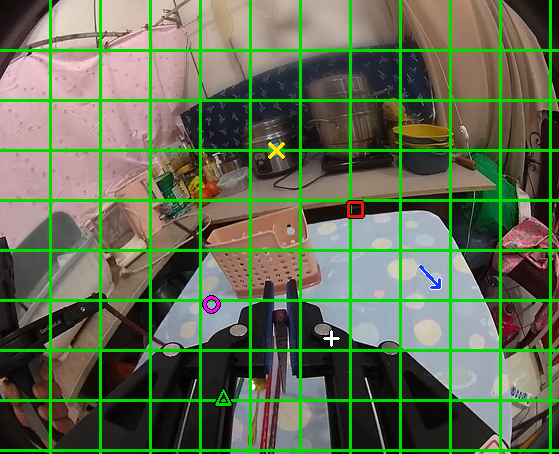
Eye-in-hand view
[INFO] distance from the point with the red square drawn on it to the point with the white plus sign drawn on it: 0.63 meters
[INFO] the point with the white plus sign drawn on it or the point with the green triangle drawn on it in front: the point with the green triangle drawn on it
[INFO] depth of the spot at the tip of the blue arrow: 0.30 meters
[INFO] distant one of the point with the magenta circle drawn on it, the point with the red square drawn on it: the point with the red square drawn on it
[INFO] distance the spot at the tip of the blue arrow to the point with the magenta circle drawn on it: 0.47 meters
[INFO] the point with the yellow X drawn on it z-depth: 0.88 meters
